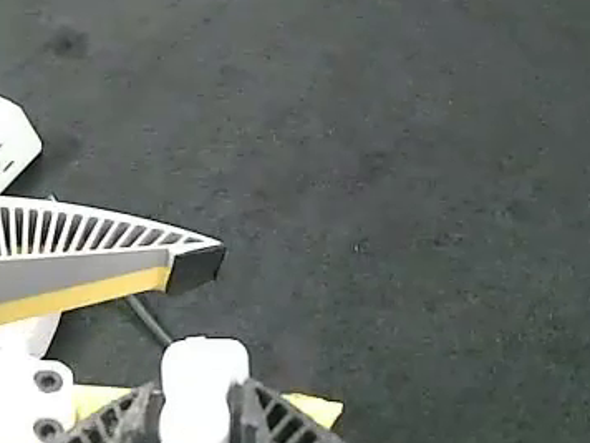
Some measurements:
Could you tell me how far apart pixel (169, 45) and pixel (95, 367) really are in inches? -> Around 6.1 in.
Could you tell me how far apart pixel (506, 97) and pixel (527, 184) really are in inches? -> Around 1.7 in.
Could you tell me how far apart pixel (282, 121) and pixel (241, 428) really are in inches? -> Around 8.8 in.
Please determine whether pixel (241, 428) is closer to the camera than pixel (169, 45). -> yes
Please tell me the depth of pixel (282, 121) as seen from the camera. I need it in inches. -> 12.7 in or so.
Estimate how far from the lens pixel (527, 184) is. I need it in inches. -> 12.1 in, roughly.
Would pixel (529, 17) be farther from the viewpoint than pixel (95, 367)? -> yes
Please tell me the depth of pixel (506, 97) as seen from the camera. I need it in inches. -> Roughly 12.9 in.
